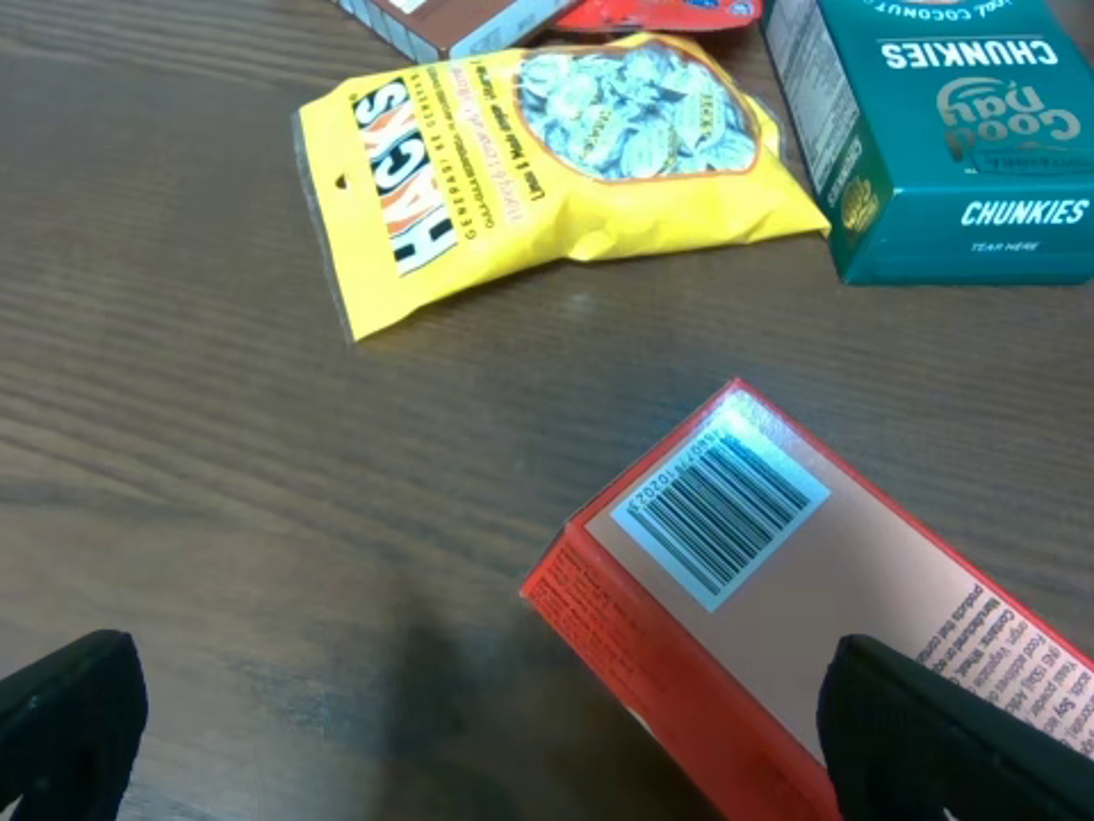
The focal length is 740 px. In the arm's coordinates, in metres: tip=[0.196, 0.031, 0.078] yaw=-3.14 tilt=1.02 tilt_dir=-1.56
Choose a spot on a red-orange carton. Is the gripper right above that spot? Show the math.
Red-orange carton: at (739, 557)
Spot straight below the gripper: (475, 763)
Gap right in the image: about 0.055 m
Gap up in the image: about 0.035 m
Image right, in the arm's axes = (cos(yaw), sin(yaw)) = (cos(-3.14), sin(-3.14)) = (-1.000, -0.002)
Image up, in the arm's axes = (-sin(yaw), cos(yaw)) = (0.002, -1.000)
Move = gap right * image right + gap up * image up = 0.055 * (-1.000, -0.002) + 0.035 * (0.002, -1.000) = (-0.055, -0.035) m
New position = tip + move = (0.196, 0.031) + (-0.055, -0.035) = (0.141, -0.004) m
Distance to move = sqrt((-0.055)^2 + (-0.035)^2) = 0.065 m
Lined up (within 0.02 m)? 0.065 >= 0.02, so no
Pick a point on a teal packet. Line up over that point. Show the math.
Teal packet: at (994, 183)
Spot straight below the gripper: (475, 763)
Gap right in the image: about 0.148 m
Gap up in the image: about 0.146 m
Image right, in the arm's axes = (cos(yaw), sin(yaw)) = (cos(-3.14), sin(-3.14)) = (-1.000, -0.002)
Image up, in the arm's axes = (-sin(yaw), cos(yaw)) = (0.002, -1.000)
Move = gap right * image right + gap up * image up = 0.148 * (-1.000, -0.002) + 0.146 * (0.002, -1.000) = (-0.148, -0.146) m
New position = tip + move = (0.196, 0.031) + (-0.148, -0.146) = (0.048, -0.115) m
Distance to move = sqrt((-0.148)^2 + (-0.146)^2) = 0.208 m
Lined up before the move (within 0.02 m)? 0.208 >= 0.02, so no
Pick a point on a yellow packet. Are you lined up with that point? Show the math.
Yellow packet: at (507, 160)
Spot straight below the gripper: (475, 763)
Gap right in the image: about 0.009 m
Gap up in the image: about 0.173 m
Image right, in the arm's axes = (cos(yaw), sin(yaw)) = (cos(-3.14), sin(-3.14)) = (-1.000, -0.002)
Image up, in the arm's axes = (-sin(yaw), cos(yaw)) = (0.002, -1.000)
Move = gap right * image right + gap up * image up = 0.009 * (-1.000, -0.002) + 0.173 * (0.002, -1.000) = (-0.009, -0.173) m
New position = tip + move = (0.196, 0.031) + (-0.009, -0.173) = (0.187, -0.142) m
Distance to move = sqrt((-0.009)^2 + (-0.173)^2) = 0.173 m
Lined up (within 0.02 m)? 0.173 >= 0.02, so no
